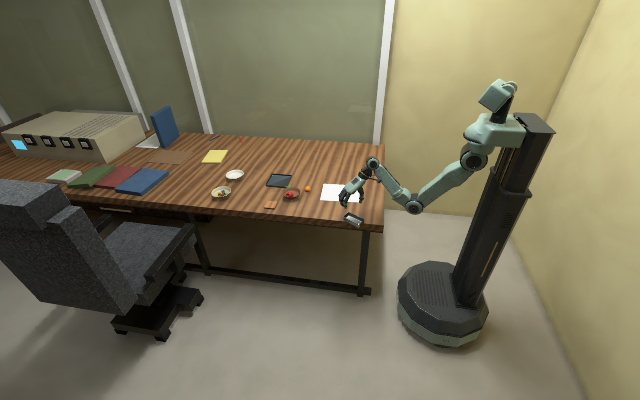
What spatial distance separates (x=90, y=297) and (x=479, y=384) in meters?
2.19

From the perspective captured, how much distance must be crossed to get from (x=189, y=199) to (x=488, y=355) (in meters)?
2.20

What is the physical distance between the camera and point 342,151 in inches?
100.47

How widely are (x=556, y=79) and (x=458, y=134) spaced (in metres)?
0.73

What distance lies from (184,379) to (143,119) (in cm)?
237.5

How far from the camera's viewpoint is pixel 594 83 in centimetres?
186.1

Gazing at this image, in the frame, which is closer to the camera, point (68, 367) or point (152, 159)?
point (68, 367)

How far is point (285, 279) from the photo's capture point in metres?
2.30

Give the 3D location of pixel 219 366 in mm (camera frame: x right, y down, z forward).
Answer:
(-633, 1048, 1874)

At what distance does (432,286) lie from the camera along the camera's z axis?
201.9 centimetres

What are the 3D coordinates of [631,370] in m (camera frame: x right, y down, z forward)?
(1.509, 0.826, 1.442)

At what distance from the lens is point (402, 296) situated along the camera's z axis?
6.607 ft

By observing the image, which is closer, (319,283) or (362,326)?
(362,326)

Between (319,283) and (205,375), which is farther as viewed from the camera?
(319,283)

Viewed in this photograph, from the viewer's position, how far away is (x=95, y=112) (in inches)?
115.32

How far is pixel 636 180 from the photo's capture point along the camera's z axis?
1508mm

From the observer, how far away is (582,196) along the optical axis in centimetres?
187.6

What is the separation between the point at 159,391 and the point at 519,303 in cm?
248.8

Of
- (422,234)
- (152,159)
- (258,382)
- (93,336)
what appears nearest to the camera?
(258,382)

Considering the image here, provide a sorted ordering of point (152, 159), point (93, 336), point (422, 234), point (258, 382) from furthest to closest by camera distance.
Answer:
point (422, 234), point (152, 159), point (93, 336), point (258, 382)

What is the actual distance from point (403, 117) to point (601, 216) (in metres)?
1.46

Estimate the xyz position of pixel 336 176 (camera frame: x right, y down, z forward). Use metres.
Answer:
(0.124, -0.176, 2.229)

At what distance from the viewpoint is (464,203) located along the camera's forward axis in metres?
2.91
